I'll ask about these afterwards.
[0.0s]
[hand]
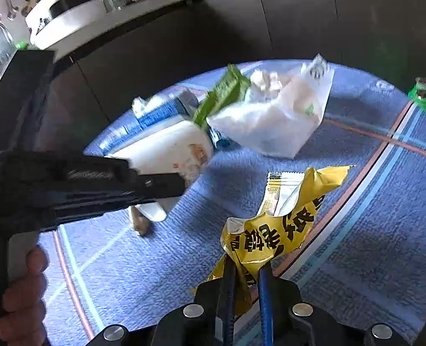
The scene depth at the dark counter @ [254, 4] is 0.917 metres.
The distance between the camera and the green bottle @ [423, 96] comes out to 0.598 metres.
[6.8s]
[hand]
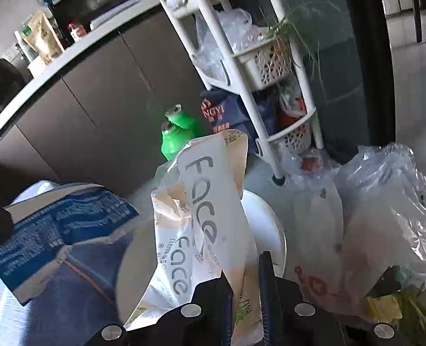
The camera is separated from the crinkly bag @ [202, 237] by 0.115 metres.
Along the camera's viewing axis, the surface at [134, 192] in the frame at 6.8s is 1.250 metres out.
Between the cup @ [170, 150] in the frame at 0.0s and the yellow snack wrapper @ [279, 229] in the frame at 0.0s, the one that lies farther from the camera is the cup.
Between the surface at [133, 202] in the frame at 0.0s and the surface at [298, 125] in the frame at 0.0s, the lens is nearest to the surface at [133, 202] in the frame at 0.0s.
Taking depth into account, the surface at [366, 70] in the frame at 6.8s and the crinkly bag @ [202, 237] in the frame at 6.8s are 0.593 metres apart.
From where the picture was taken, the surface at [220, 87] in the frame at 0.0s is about 0.301 metres away.
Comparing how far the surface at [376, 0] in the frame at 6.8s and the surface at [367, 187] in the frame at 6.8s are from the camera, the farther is the surface at [367, 187] in the frame at 6.8s.
